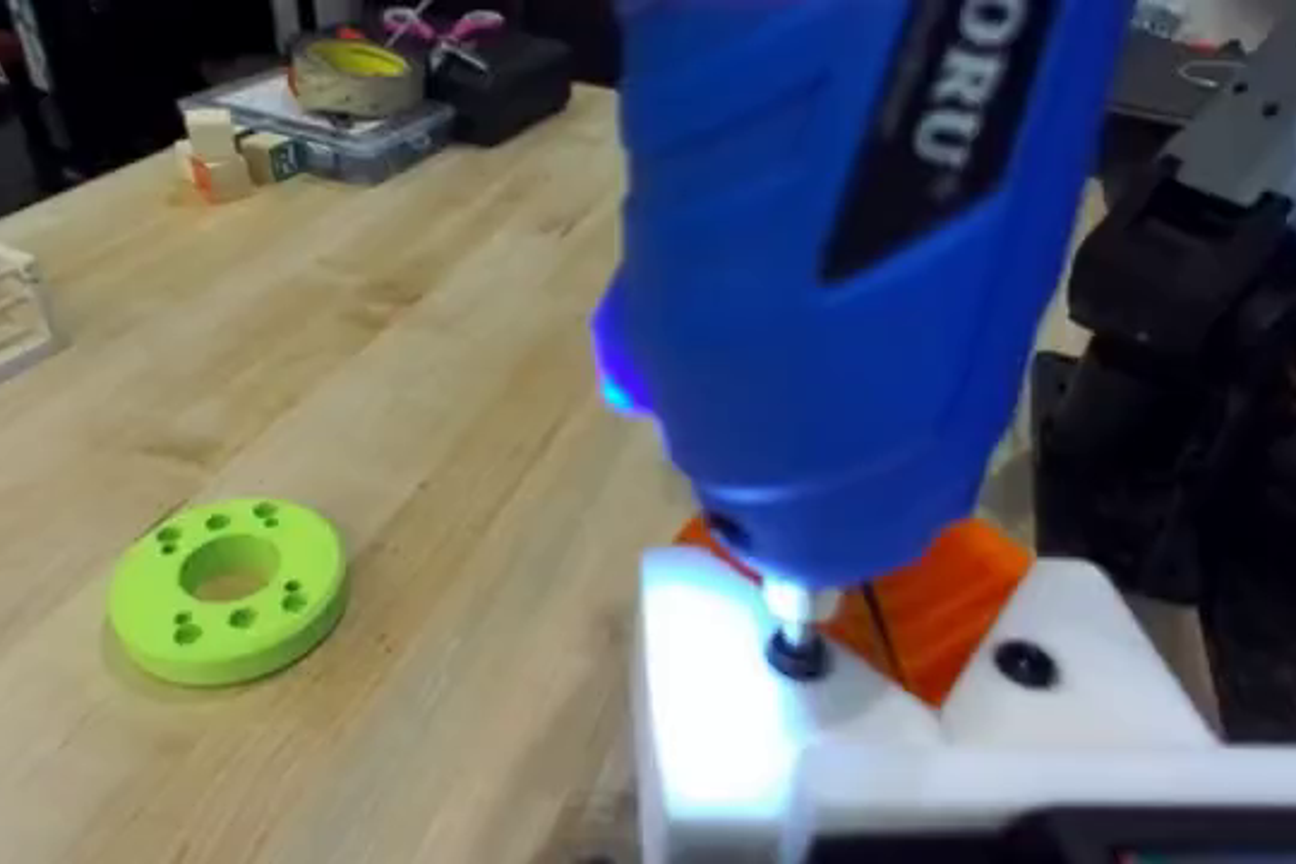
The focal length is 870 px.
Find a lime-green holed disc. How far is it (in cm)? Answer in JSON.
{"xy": [207, 637], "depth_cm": 32.0}
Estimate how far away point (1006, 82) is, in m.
0.069
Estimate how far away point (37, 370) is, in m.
0.476
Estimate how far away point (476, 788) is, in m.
0.302
